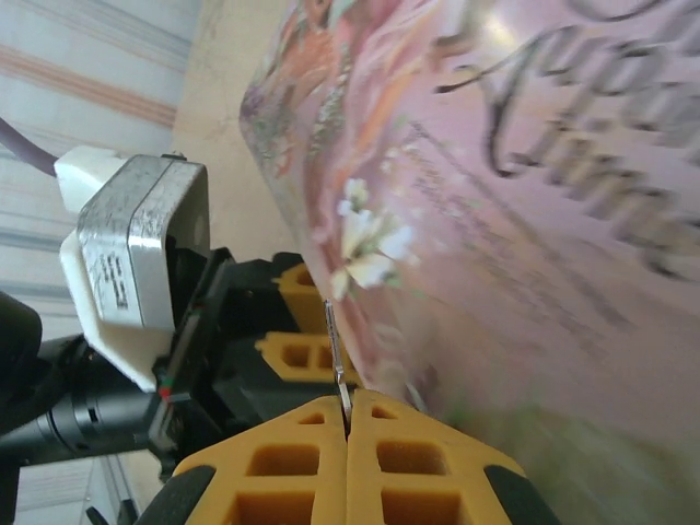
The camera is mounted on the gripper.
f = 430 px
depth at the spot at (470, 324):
9.4 centimetres
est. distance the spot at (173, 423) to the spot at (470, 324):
10.5 centimetres
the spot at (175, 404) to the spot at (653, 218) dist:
14.1 centimetres
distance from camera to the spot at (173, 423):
14.2 centimetres
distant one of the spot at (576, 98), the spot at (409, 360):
the spot at (409, 360)
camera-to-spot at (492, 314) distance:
9.0 centimetres
